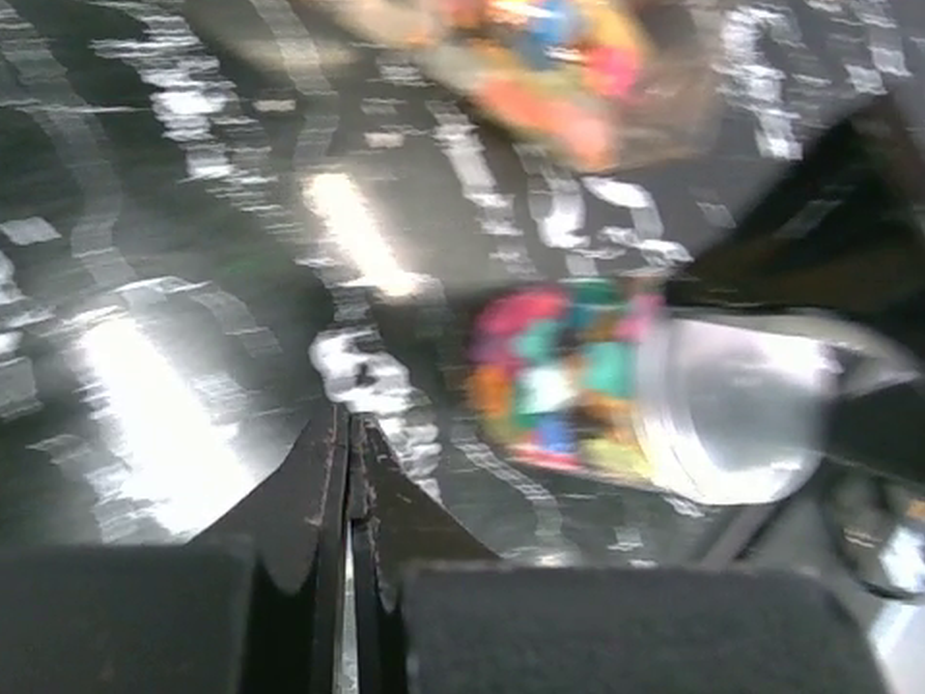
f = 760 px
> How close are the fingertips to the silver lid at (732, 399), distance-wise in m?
0.163 m.
